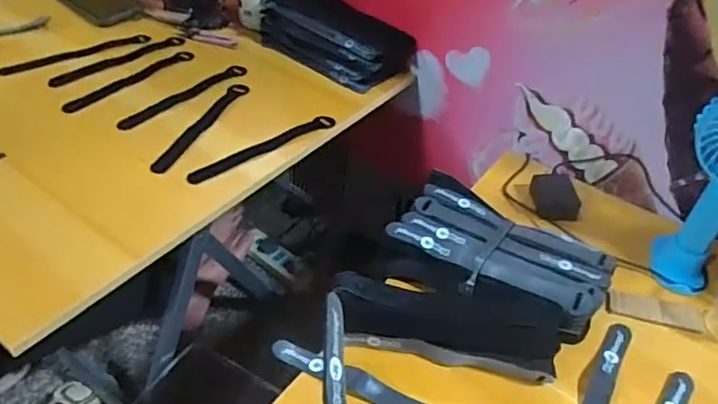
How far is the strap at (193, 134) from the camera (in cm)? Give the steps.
Endpoints: (152, 172), (244, 85)
Actual span ≈ 15.5 cm
Span in the image = √((244 − 152)² + (172 − 85)²) = 127 px
Focal length ≈ 570 px
Distance from the camera = focal length × actual span / span in the image = 570 × 15.5 / 127 = 69.6 cm
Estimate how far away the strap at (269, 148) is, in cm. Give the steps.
Endpoints: (186, 180), (333, 118)
Actual span ≈ 18.7 cm
Span in the image = √((333 − 186)² + (180 − 118)²) = 160 px
Distance from the camera = focal length × actual span / span in the image = 570 × 18.7 / 160 = 66.6 cm
